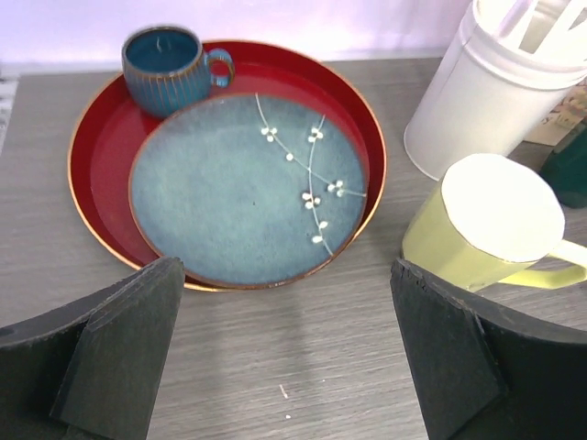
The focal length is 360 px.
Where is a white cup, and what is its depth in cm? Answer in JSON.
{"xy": [490, 92], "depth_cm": 28.1}
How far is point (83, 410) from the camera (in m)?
0.079
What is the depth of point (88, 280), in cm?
29.9
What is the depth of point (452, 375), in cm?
9.5
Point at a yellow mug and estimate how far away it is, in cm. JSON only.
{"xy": [490, 220], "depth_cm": 23.3}
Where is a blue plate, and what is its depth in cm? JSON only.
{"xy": [229, 199], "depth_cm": 33.1}
